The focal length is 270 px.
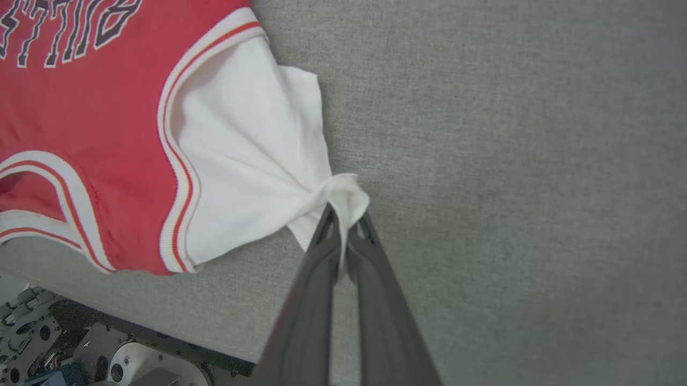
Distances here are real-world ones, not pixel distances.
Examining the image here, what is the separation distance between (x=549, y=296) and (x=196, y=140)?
214mm

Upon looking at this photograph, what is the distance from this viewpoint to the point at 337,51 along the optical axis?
0.157 m

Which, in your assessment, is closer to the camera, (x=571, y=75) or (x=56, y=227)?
(x=571, y=75)

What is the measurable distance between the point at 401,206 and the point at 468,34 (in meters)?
0.103

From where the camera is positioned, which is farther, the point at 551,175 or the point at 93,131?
the point at 93,131

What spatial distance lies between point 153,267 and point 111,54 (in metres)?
0.135

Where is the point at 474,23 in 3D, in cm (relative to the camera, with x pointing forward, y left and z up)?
(14.2, -7.3, 9.2)

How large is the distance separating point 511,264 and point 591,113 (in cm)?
9.0

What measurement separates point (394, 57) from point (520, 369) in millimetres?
187

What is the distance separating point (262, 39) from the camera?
146 millimetres

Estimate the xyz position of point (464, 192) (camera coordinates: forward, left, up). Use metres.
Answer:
(0.143, -0.067, -0.001)

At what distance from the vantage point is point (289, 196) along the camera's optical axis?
14.5 cm

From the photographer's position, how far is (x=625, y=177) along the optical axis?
5.07 inches

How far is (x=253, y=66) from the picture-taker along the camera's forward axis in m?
0.145

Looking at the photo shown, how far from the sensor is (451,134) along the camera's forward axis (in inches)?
5.70

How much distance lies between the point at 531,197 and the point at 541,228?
0.056 feet

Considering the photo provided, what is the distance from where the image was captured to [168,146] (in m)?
0.151

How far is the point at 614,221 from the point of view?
0.129 meters

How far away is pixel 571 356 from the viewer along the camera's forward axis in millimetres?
133

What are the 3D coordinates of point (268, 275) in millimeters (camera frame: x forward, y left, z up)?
(165, 47, -54)

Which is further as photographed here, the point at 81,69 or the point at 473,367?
the point at 81,69
